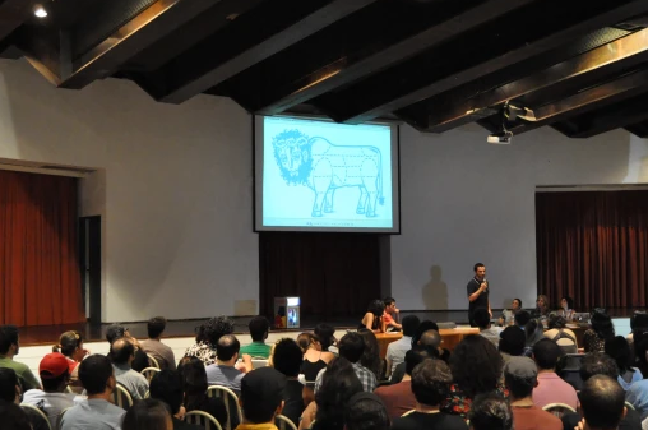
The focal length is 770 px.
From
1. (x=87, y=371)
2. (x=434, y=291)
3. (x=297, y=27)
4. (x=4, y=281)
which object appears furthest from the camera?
(x=434, y=291)

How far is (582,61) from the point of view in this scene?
995cm

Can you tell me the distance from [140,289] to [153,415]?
8.76 metres

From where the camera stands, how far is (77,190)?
11.3 meters

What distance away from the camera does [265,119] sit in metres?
11.8

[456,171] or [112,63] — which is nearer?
[112,63]

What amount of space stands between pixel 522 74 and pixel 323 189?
3.37m

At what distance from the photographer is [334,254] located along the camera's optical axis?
14.4 meters

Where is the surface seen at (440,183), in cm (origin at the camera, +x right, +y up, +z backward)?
(204, 56, -1373)

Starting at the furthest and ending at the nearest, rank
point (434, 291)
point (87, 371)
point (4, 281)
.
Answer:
point (434, 291) > point (4, 281) > point (87, 371)

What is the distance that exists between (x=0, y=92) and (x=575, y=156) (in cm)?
1003

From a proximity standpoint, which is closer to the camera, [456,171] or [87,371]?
[87,371]

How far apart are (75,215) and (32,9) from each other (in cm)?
504

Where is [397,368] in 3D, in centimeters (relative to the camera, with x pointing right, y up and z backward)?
(48, -101, -508)

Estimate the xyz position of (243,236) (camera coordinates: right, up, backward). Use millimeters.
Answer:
(-1289, -344, -12102)

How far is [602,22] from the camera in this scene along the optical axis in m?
7.93

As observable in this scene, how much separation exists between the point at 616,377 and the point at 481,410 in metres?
2.14

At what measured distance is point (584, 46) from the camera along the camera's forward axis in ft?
31.9

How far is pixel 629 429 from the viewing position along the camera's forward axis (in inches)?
148

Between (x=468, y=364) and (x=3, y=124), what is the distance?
7686 millimetres

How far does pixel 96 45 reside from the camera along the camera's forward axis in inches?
311

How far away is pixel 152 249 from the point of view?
11121 millimetres

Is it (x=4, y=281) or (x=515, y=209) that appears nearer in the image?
(x=4, y=281)
